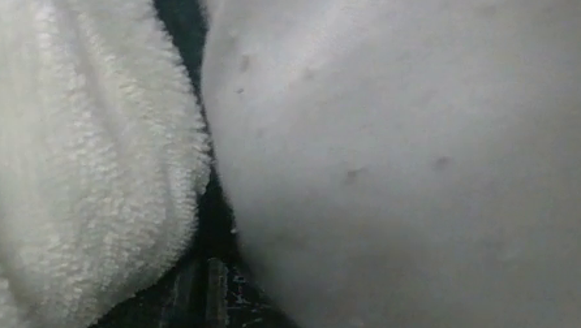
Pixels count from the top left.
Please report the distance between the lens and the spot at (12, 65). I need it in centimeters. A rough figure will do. approximately 11 cm
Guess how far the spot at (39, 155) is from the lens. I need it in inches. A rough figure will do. approximately 4 in
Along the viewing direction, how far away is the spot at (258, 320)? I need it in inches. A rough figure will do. approximately 3 in
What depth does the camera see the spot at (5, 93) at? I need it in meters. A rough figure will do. approximately 0.11 m
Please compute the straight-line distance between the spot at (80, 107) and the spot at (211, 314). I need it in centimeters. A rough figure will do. approximately 5 cm
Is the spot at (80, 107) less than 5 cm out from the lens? no
